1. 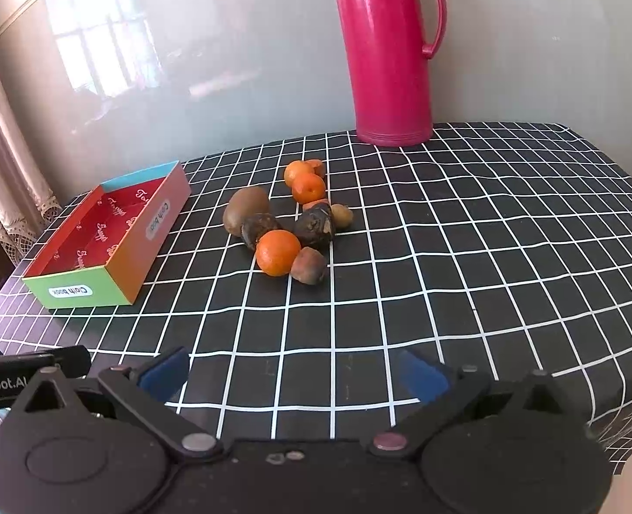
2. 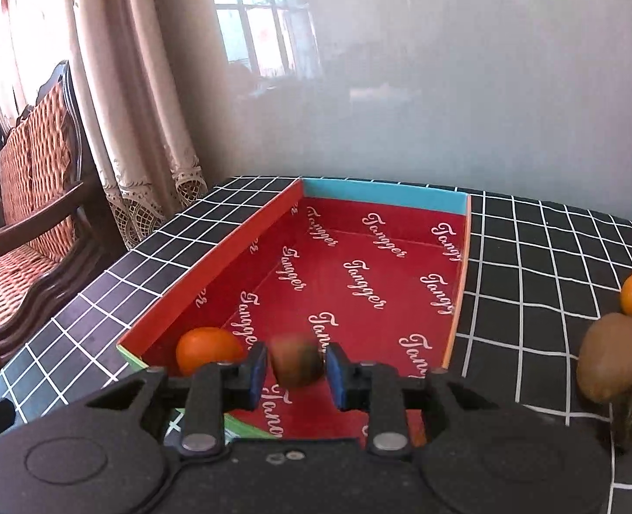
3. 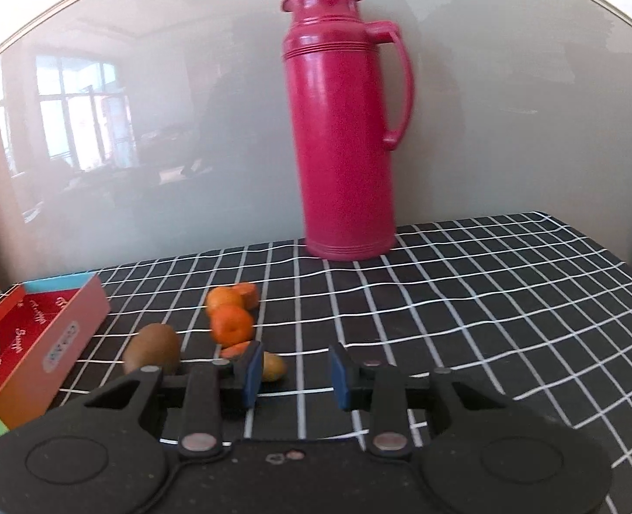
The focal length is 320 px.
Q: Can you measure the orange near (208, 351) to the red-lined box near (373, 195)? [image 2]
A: 204mm.
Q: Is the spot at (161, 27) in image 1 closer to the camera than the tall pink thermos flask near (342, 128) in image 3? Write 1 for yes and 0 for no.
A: 0
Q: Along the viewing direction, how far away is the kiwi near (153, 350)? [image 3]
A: 234mm.
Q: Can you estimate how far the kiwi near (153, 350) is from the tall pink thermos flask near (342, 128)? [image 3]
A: 312mm.
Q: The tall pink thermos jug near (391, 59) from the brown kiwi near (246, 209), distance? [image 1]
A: 307mm.
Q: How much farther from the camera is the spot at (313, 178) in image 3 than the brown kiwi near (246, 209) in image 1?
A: 76mm.
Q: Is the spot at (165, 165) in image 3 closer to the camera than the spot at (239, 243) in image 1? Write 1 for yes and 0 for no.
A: 0
